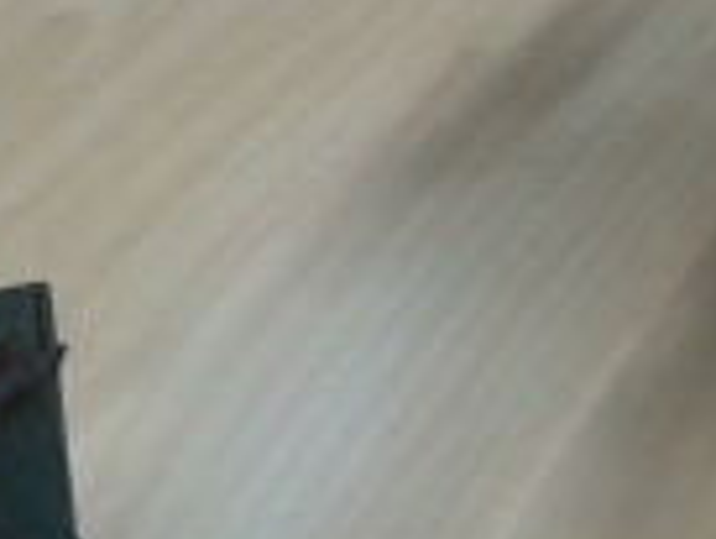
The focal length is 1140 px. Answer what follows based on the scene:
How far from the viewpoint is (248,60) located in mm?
296

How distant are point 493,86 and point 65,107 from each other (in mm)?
106

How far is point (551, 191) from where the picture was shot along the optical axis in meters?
0.26

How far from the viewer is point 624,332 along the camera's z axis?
0.24m

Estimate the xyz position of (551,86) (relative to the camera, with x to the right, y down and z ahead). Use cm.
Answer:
(5.0, -4.7, 29.0)

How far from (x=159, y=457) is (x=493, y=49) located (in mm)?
145

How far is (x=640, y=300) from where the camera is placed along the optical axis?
24.2 cm

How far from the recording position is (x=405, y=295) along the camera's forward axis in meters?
0.24

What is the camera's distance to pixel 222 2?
1.026 feet

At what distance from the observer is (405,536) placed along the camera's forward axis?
8.07 inches

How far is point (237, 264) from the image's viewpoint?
0.25 meters

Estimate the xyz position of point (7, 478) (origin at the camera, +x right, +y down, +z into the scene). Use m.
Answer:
(-0.025, 0.015, 0.084)

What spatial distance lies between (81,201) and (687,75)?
15.5 centimetres

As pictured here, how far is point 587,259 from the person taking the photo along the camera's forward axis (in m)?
0.25

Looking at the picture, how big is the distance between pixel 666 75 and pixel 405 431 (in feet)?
0.43

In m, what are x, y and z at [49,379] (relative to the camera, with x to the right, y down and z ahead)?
(-0.023, 0.008, 0.089)

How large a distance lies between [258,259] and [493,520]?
0.08 meters

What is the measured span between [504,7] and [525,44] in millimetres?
16
